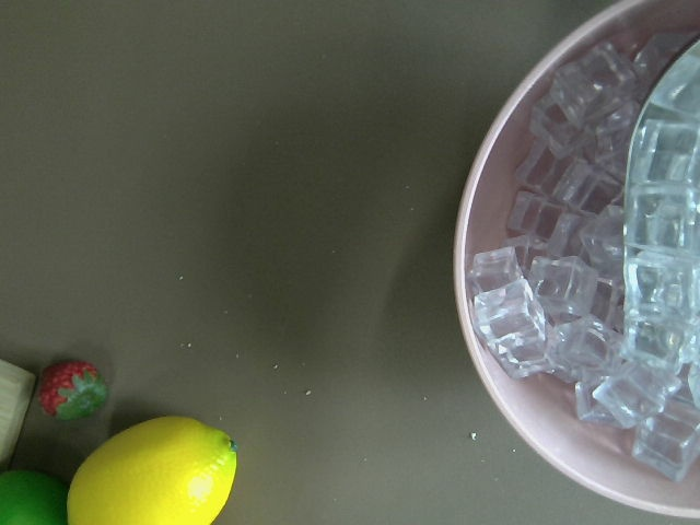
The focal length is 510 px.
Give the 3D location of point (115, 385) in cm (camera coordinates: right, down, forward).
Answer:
(-14.0, 7.4, 30.1)

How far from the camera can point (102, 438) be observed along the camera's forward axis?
0.305 meters

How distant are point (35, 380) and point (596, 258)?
317 millimetres

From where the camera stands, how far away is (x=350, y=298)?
29.0 centimetres

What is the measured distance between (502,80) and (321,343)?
0.581ft

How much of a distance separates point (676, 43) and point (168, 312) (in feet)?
0.923

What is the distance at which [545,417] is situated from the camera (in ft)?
0.745

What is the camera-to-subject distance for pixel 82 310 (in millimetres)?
295

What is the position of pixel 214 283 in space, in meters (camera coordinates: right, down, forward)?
(-0.079, 0.013, 0.291)

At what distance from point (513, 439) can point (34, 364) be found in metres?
0.288

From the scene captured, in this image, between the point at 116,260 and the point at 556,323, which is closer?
the point at 556,323

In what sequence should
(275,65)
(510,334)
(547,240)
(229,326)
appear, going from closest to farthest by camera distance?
(510,334), (547,240), (275,65), (229,326)

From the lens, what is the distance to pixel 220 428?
303mm

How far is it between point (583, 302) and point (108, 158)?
258 millimetres

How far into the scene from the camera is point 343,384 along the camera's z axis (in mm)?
297

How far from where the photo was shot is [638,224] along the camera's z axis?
0.195 metres

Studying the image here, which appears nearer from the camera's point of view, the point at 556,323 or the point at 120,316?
the point at 556,323

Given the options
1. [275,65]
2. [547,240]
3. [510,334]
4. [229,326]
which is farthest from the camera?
[229,326]

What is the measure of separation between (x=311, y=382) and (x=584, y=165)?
186 millimetres

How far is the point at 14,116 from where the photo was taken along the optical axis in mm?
282

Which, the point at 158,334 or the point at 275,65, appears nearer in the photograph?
the point at 275,65

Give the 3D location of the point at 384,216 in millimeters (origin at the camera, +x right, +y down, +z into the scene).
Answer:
(18, -25, 283)

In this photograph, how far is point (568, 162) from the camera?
238 millimetres
